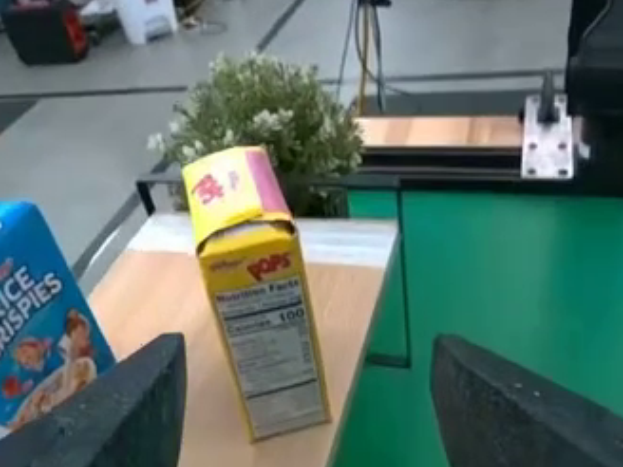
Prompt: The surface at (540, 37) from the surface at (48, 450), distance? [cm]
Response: Around 333.8cm

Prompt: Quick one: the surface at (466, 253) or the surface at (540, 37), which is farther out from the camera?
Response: The surface at (540, 37)

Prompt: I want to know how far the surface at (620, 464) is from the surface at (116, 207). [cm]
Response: Around 244.9cm

